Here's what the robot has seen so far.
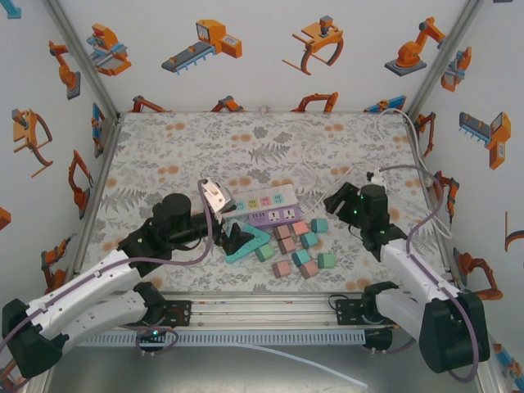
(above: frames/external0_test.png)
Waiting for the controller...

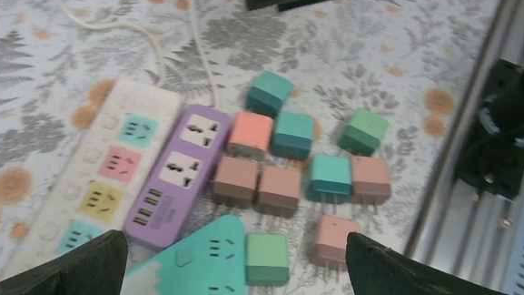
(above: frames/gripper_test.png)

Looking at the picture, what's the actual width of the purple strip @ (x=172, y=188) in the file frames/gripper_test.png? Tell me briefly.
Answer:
Close to 53 millimeters.
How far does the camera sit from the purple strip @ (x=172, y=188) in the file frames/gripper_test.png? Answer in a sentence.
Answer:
The camera is 345 millimeters from the purple strip @ (x=172, y=188) in the file frames/gripper_test.png.
